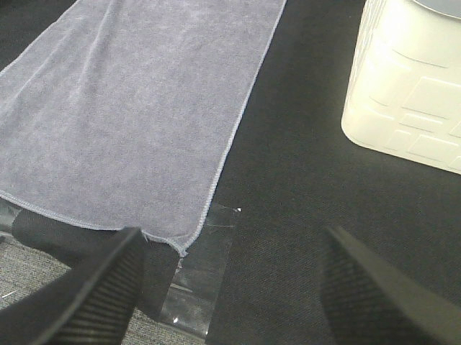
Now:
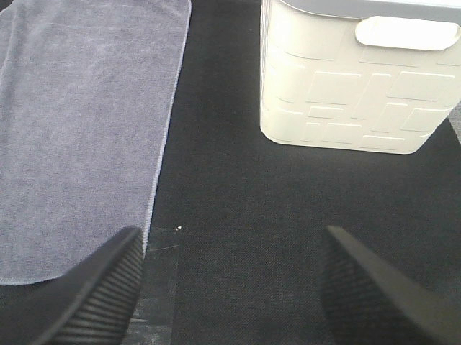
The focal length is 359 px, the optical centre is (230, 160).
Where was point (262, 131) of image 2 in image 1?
[342, 129]
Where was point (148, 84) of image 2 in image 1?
[234, 59]
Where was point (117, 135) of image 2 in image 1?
[195, 105]
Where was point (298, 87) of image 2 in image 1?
[397, 90]
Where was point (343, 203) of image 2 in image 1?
[417, 223]
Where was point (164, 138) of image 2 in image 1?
[239, 116]
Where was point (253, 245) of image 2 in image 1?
[310, 245]
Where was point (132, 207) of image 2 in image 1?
[198, 179]
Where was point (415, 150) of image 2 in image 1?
out of view
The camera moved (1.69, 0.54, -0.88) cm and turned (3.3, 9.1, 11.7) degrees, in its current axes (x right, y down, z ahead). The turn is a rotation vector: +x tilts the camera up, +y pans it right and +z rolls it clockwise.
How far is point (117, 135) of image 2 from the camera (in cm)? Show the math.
Same point in image 1: (195, 105)
Lens distortion: small
With the camera's turn undone = (195, 105) rotated by (-3.3, -9.1, -11.7) degrees = (128, 139)
Parallax in x = 128 - 117 = 11 px
Pixels from centre = 128 - 230 = -102 px
Depth = (focal length × move right - pixels from centre × move ahead) / parallax = (359 × 1.69 - (-102) × (-0.88)) / 11 = (606.71 - 89.76) / 11 = 516.95 / 11 = 47.0 cm
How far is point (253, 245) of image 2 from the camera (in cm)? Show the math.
Same point in image 1: (310, 245)
Lens distortion: small
With the camera's turn undone = (310, 245) rotated by (-3.3, -9.1, -11.7) degrees = (270, 252)
Parallax in x = 270 - 253 = 17 px
Pixels from centre = 270 - 230 = 40 px
Depth = (focal length × move right - pixels from centre × move ahead) / parallax = (359 × 1.69 - 40 × (-0.88)) / 17 = (606.71 - (-35.2)) / 17 = 641.91 / 17 = 37.8 cm
